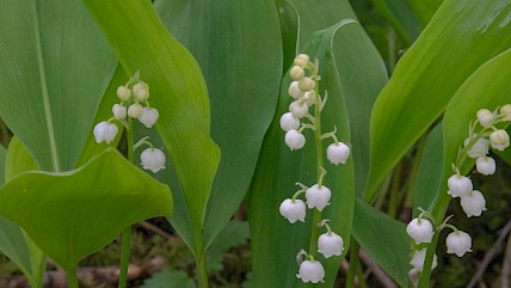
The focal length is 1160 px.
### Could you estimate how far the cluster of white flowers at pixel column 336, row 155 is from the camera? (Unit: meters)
0.299 m

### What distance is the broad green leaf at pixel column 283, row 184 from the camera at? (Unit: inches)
13.3 in

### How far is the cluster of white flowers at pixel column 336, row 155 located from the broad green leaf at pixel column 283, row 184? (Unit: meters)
0.041 m

